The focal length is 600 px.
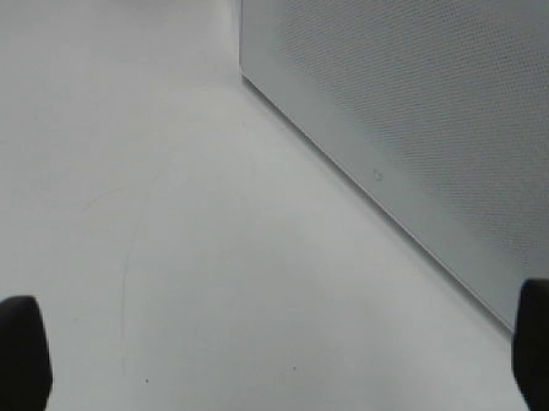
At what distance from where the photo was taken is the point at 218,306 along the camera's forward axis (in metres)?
0.397

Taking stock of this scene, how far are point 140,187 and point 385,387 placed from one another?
0.760 ft

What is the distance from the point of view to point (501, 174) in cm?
33.4

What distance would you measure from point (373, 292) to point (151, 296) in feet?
0.483

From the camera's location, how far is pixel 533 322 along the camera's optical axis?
114 mm

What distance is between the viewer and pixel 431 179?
15.30 inches

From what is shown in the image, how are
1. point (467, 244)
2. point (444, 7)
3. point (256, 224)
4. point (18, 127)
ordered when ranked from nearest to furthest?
point (444, 7) → point (467, 244) → point (256, 224) → point (18, 127)

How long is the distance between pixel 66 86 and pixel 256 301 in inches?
11.06

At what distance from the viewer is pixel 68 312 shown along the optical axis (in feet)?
1.289

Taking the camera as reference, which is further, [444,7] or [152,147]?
[152,147]

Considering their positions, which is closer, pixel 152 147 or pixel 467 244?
pixel 467 244

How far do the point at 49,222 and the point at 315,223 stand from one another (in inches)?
7.57

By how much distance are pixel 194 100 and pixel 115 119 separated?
6.9 cm

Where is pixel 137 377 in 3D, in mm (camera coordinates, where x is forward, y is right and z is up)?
(365, -81, -102)

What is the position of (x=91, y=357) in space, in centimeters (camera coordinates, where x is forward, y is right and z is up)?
(37.3, -11.1, -9.3)

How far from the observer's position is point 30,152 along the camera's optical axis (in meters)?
0.488

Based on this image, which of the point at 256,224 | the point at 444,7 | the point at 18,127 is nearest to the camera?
the point at 444,7

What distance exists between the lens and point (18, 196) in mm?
457

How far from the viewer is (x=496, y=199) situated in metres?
0.345

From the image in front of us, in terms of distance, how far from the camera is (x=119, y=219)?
0.444 m

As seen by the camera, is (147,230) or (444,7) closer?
(444,7)

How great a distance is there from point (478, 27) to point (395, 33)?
0.207 ft

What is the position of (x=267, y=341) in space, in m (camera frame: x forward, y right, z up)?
(0.381, -0.004, -0.086)
